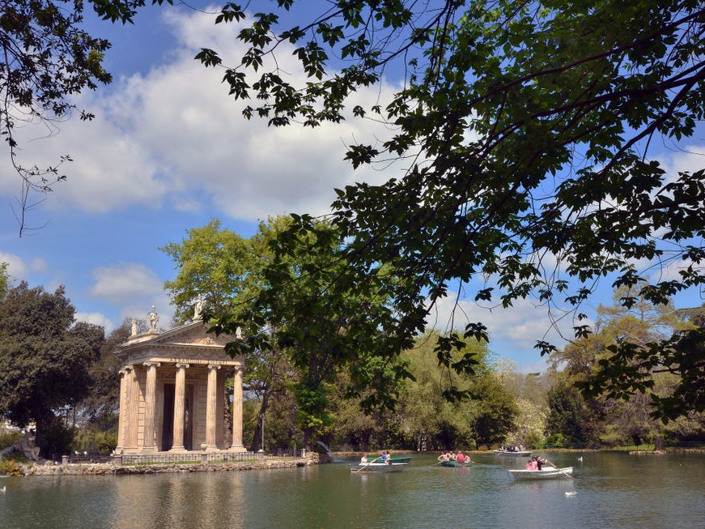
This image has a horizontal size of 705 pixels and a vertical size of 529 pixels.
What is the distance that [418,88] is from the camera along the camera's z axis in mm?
8301

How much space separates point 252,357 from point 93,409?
75.8 feet

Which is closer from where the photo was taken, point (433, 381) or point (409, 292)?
point (409, 292)

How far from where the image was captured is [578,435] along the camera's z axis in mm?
64127

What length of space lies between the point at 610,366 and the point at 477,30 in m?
5.42

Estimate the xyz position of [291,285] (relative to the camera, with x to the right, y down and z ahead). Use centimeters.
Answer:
(-75, 26, 808)

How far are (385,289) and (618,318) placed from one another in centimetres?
5213

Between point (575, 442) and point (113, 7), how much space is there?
65.2 meters

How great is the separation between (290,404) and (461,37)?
48.4 metres

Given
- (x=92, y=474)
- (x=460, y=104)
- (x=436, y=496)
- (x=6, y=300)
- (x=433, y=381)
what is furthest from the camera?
(x=433, y=381)

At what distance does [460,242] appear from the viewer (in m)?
6.85

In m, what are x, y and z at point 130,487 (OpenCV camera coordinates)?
(-9.86, 9.90, 29.08)

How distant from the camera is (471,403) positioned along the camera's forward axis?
57.7 metres

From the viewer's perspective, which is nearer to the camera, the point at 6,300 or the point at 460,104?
the point at 460,104

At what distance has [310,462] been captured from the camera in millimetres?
44840

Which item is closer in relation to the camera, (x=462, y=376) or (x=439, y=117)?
(x=439, y=117)

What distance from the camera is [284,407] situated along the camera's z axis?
54822 mm

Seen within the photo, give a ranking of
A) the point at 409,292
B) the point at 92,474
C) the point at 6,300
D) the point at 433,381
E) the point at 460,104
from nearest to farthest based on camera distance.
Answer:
the point at 460,104
the point at 409,292
the point at 92,474
the point at 6,300
the point at 433,381

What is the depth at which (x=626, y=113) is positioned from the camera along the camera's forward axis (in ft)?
25.6

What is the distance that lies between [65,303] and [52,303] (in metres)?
1.08

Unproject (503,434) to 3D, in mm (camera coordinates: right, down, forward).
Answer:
(15768, 17697, 67053)

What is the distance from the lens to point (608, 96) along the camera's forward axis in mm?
6621

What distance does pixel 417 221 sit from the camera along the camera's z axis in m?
6.98
